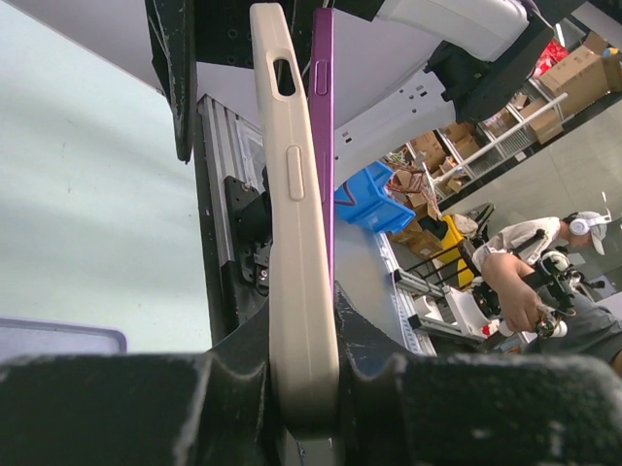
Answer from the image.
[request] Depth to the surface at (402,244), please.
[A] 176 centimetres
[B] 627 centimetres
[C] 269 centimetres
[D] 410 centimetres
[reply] D
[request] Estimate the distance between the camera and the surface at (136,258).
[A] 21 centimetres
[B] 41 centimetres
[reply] B
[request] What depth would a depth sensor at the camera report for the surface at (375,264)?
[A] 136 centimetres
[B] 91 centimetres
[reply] B
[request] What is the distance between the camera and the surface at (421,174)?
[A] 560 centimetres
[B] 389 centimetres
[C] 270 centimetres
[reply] B
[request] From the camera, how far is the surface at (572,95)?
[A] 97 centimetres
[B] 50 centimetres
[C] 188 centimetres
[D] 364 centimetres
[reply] D
